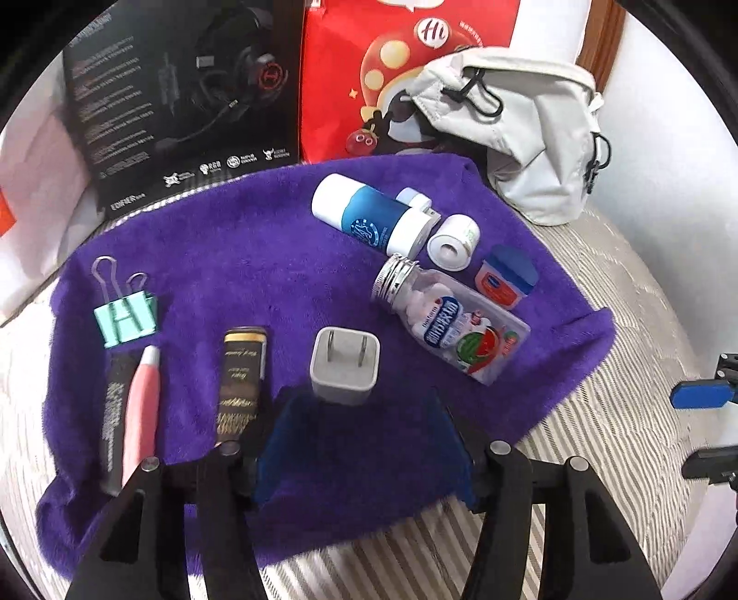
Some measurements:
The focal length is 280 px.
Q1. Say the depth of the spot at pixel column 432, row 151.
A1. Roughly 27.2 centimeters from the viewpoint.

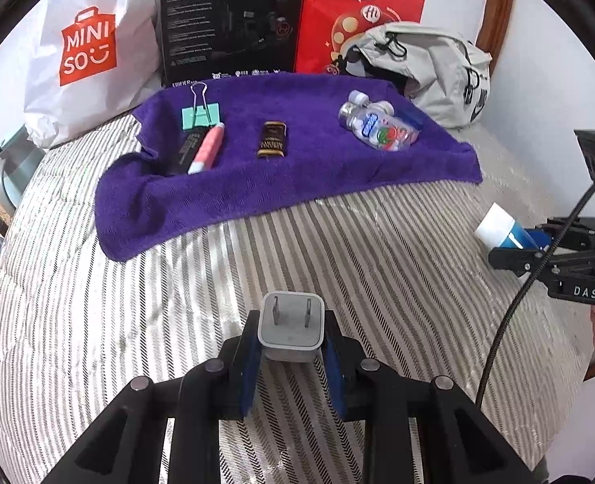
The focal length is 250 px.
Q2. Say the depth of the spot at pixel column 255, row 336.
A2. Roughly 9.4 centimeters from the viewpoint.

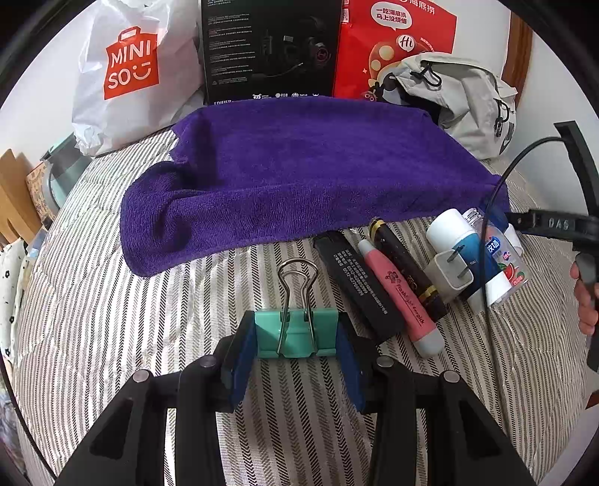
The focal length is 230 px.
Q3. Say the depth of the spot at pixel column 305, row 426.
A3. Roughly 9.2 centimeters from the viewpoint.

